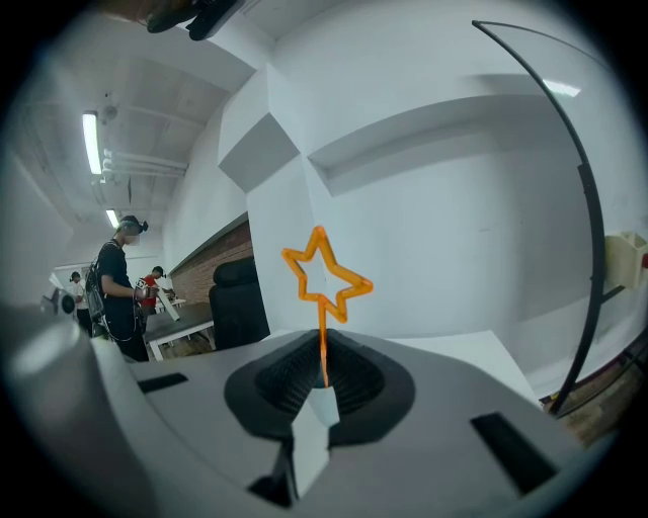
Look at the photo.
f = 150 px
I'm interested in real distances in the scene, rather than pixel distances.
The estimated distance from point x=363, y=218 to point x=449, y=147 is 454 millimetres.
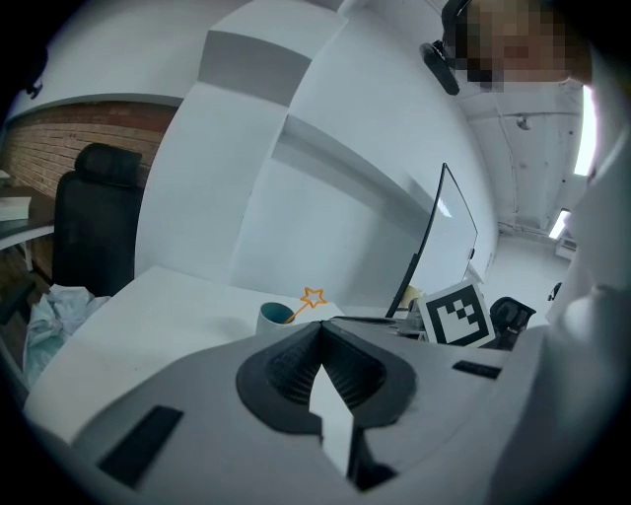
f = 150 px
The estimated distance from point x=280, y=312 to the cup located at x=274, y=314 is 15 millimetres.
